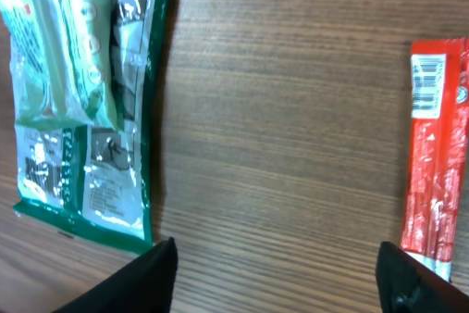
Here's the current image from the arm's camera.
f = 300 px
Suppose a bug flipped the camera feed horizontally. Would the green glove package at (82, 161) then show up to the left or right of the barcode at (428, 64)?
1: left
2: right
2

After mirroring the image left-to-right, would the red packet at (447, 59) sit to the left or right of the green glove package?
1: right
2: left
2

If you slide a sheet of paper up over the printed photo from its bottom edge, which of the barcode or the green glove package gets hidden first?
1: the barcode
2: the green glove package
2

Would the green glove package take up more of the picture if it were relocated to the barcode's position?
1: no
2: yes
2

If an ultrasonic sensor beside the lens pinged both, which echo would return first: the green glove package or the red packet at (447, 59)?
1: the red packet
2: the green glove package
1

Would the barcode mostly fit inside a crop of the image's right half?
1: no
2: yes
2

